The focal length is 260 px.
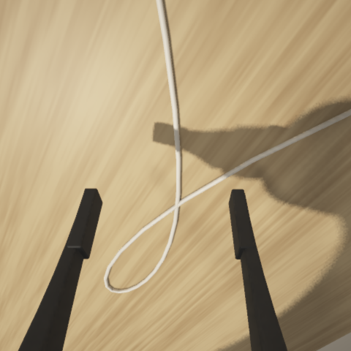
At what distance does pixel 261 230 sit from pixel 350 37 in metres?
0.152

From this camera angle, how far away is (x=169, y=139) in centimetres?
18.5

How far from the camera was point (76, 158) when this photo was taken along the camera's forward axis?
0.651 feet

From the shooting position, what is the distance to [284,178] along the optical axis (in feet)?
0.646

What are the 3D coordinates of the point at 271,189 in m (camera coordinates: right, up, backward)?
(0.075, -0.011, -0.203)

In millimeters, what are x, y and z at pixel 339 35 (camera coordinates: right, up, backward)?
(93, 79, -145)

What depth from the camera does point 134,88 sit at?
168 mm

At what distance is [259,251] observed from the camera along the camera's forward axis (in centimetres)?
23.9

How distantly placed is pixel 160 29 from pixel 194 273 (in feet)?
0.698

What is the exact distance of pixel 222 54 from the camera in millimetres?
154

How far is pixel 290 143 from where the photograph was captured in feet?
0.583

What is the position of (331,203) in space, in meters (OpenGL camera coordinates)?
(0.126, -0.022, -0.206)

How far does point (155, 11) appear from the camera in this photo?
14.5cm

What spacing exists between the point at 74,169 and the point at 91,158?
0.058 ft

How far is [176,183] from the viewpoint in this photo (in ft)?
0.660
